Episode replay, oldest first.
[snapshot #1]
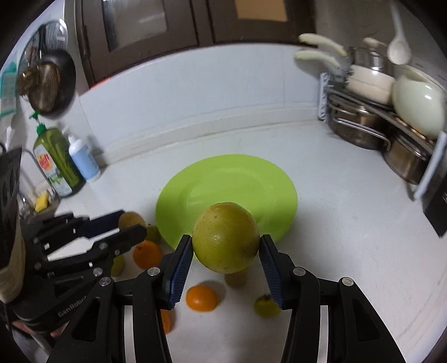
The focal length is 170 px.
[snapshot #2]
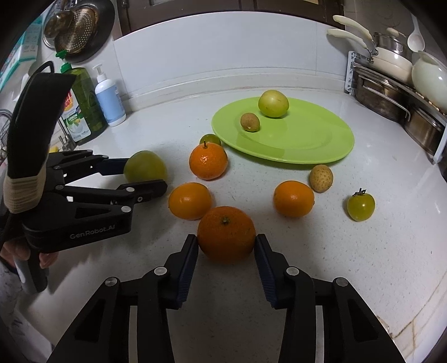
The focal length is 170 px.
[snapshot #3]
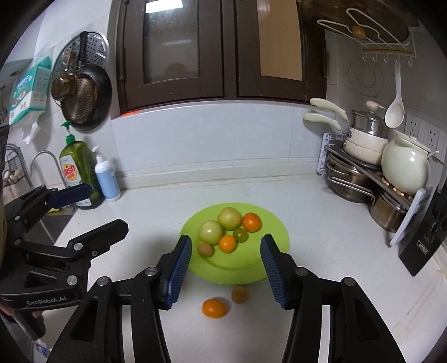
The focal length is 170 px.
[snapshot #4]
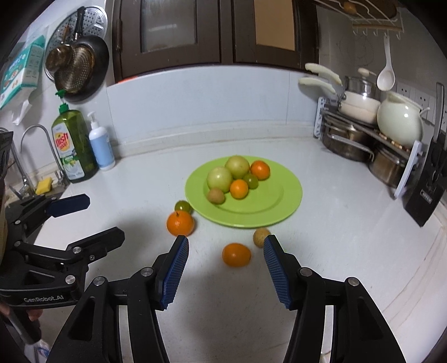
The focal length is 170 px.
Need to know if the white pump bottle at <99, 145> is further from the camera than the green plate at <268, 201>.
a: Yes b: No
a

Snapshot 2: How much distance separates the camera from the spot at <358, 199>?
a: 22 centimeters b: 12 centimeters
b

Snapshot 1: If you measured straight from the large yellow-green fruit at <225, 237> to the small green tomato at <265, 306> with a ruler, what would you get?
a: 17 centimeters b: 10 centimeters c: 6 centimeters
b

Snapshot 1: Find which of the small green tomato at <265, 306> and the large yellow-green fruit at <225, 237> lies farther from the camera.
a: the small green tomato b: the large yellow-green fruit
a

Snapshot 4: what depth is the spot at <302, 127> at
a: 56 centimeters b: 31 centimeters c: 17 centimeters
a

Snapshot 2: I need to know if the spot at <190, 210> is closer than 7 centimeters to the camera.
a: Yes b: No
b

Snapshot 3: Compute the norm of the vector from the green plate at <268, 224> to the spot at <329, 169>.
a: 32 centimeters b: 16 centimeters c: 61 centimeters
a

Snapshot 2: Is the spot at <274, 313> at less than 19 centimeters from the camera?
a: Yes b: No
a

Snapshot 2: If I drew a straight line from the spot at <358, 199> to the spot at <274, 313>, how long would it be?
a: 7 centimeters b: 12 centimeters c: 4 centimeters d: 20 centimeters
b

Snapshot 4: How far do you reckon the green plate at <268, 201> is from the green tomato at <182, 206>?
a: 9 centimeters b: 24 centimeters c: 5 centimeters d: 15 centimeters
d

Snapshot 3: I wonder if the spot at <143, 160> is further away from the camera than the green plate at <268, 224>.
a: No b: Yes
b

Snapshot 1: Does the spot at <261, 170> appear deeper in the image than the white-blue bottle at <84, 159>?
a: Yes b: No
b

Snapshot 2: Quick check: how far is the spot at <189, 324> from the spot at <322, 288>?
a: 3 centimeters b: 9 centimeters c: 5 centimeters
b

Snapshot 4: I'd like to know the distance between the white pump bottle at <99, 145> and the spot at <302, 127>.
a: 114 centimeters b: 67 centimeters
b

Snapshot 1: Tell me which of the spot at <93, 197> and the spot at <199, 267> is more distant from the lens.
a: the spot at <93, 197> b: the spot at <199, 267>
a

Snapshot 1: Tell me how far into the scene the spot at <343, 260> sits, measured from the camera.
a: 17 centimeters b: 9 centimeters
a

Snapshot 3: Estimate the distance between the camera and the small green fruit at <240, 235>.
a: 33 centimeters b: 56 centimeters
a

